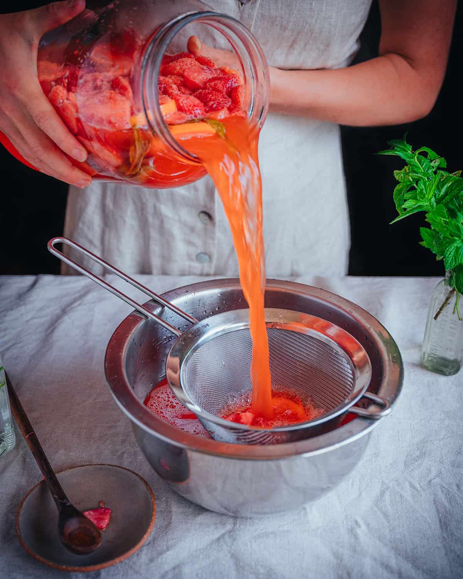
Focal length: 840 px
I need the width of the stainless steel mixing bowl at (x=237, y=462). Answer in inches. 8.5 inches
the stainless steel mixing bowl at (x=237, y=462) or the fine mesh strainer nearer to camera the stainless steel mixing bowl
